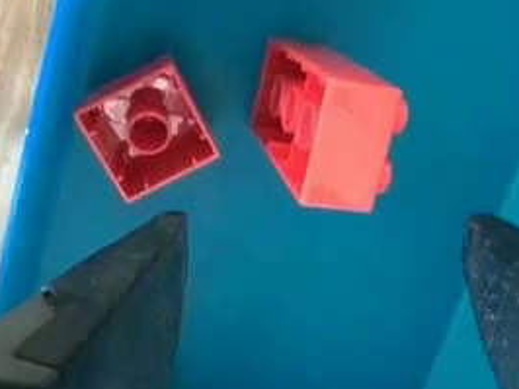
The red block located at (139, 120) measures 3.2 centimeters across.
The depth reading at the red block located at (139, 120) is 18.9 centimeters.
